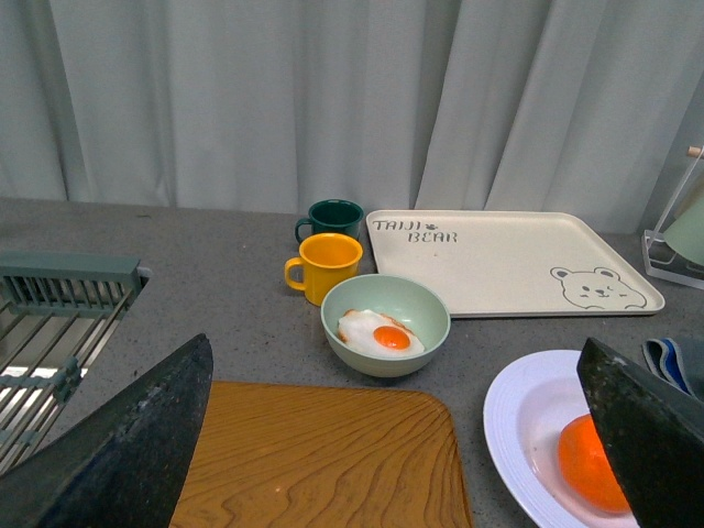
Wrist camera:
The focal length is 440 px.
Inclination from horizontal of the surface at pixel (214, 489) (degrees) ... 1°
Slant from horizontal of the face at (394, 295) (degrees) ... 60°
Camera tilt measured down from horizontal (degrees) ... 32°
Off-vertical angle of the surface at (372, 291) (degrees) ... 30°
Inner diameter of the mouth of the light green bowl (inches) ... 4.9 in
